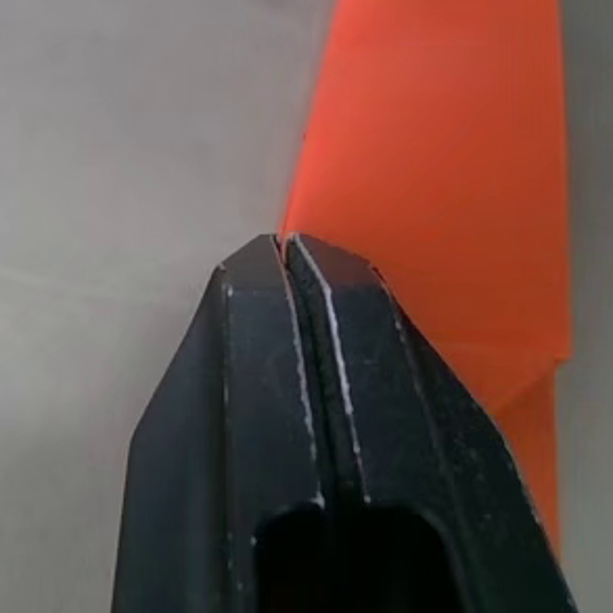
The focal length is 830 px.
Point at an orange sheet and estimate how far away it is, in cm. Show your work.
Position in the image: (432, 172)
Edge pixels: (287, 215), (565, 208)
Size in pixels = sqrt((565 - 287)^2 + (215 - 208)^2) = 278 px
True size ≈ 3.6 cm
Depth = focal length * true size / size in pixels = 830 * 3.6 / 278 = 10.7 cm
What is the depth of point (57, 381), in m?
0.12
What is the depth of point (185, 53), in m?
0.16
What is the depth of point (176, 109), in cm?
14.7
